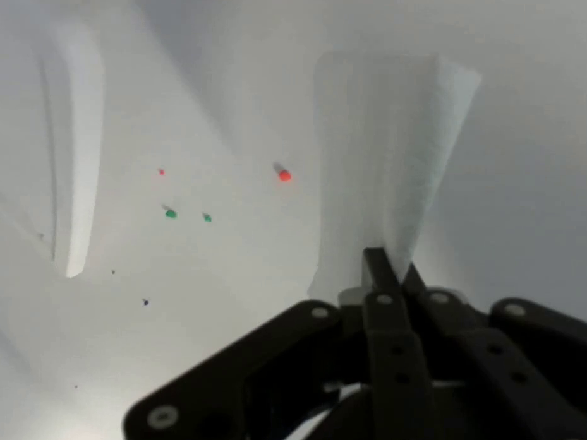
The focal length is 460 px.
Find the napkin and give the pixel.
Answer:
(350, 151)

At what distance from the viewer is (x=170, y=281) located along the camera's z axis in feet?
1.421

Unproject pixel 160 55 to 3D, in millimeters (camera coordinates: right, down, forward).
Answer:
(-91, -113, 324)

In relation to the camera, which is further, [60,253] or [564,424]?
[60,253]

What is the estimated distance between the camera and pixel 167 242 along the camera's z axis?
0.410 m

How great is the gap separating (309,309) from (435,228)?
0.661 ft

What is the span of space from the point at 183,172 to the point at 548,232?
0.848 feet

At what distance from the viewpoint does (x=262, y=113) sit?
1.033 ft

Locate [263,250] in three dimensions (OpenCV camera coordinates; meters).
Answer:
(-0.024, 0.024, 0.369)

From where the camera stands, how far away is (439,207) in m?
0.292

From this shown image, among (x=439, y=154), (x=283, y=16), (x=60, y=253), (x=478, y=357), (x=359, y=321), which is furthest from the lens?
(x=60, y=253)

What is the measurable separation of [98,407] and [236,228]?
38.6 centimetres

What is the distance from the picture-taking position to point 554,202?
0.263 m

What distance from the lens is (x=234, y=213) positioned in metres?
0.364

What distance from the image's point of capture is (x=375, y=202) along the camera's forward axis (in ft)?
0.529

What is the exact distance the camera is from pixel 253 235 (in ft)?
1.202

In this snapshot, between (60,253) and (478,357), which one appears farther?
(60,253)

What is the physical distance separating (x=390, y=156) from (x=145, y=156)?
0.265 m
